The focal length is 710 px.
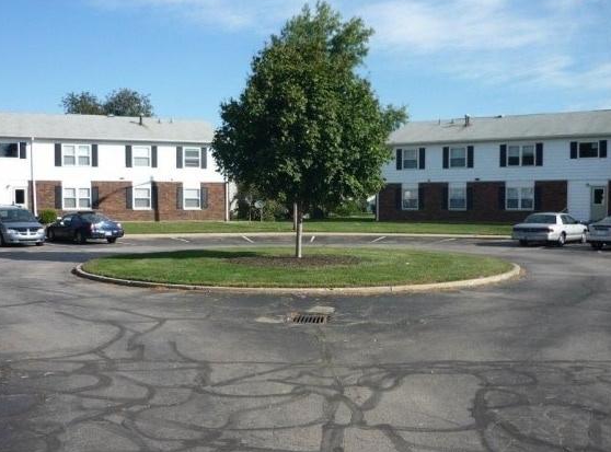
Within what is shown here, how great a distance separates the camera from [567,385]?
288 inches

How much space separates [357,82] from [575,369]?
12.8m

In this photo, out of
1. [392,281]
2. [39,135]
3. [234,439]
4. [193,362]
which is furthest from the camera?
[39,135]

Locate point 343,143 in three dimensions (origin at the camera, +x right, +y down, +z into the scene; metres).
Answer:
(0.97, -2.12, 18.40)

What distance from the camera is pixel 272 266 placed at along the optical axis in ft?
59.3

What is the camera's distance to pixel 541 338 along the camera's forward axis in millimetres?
9766

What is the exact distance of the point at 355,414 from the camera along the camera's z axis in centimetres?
629

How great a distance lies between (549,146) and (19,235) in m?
31.9

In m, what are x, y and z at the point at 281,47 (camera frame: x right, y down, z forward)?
(-0.64, -4.83, 19.36)

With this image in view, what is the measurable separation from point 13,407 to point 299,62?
13.7 metres

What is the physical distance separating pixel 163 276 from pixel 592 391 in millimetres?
10684

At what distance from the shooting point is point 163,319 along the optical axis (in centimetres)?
1128

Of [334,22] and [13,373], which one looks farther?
[334,22]

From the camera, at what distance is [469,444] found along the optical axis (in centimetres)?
553

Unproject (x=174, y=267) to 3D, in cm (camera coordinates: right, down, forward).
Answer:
(-327, 104, 1780)

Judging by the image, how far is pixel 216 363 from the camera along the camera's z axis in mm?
8284

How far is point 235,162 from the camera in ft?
62.8

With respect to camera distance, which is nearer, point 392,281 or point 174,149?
point 392,281

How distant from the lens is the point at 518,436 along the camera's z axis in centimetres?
573

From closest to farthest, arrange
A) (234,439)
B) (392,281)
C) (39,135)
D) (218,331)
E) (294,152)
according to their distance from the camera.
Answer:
(234,439), (218,331), (392,281), (294,152), (39,135)

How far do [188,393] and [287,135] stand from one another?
38.3ft

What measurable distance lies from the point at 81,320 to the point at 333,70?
410 inches

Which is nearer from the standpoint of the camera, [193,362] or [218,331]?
[193,362]
